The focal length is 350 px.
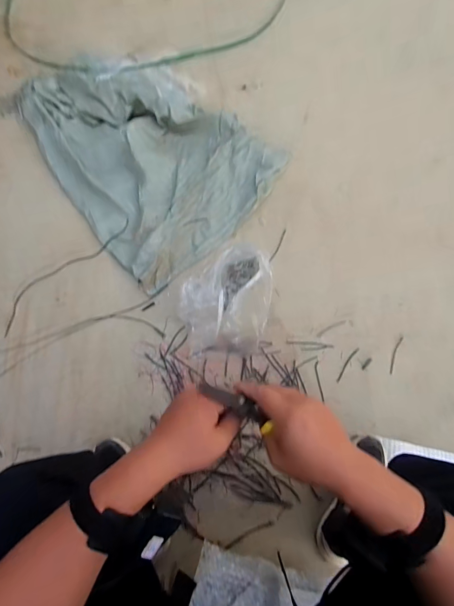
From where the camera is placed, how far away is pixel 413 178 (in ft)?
3.716

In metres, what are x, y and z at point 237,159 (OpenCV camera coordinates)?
(0.032, -0.453, 1.106)

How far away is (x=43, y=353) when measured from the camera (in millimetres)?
870

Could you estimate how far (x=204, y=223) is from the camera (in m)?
1.033

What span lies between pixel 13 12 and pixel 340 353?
178.1 centimetres

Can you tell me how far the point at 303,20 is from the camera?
1.439 m

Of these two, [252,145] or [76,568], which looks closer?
[76,568]

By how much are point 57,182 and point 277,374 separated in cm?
85.2

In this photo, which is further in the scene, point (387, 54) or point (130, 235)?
point (387, 54)

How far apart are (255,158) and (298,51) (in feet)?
1.786

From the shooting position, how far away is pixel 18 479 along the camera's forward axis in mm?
431

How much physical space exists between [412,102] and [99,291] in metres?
1.142

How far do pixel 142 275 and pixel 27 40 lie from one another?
111.8cm

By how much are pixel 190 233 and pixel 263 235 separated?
0.222m

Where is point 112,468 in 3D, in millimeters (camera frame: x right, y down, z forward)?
(-113, 164, 347)

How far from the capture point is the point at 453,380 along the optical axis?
908 mm

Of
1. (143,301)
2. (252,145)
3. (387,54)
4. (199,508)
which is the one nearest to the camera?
(199,508)

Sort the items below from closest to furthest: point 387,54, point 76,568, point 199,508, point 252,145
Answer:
1. point 76,568
2. point 199,508
3. point 252,145
4. point 387,54

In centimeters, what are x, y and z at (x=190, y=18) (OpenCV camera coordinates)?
(-14.1, -110.8, 136.3)

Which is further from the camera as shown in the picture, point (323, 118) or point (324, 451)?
point (323, 118)

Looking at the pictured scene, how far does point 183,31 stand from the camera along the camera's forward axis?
133.8 centimetres

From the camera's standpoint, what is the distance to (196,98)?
1.224 m
